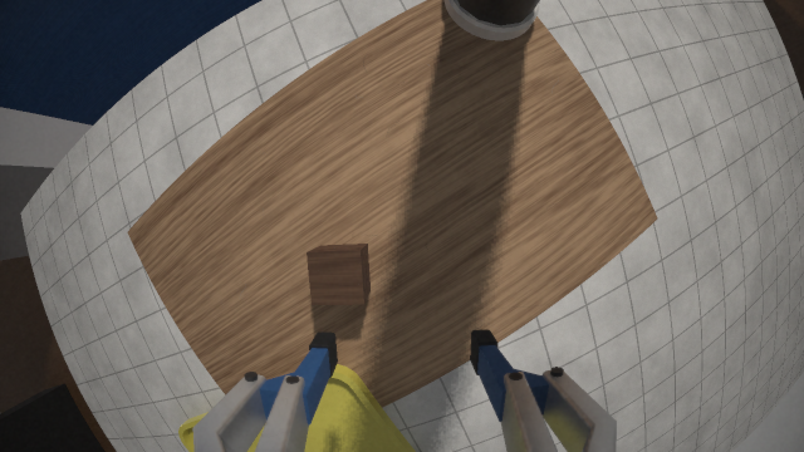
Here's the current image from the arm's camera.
left or right of the gripper, the cube? left
From the tips of the fingers, how far is it to the surface at (524,296)? Measure in metres. 0.177 m
What offset, measured in the gripper's frame, separates the fingertips from the surface at (547,153)? Measure in metres. right: 0.128 m, up: 0.108 m and forward: 0.139 m
If the gripper were to line up with the surface at (182,291), would it shift left or right? left
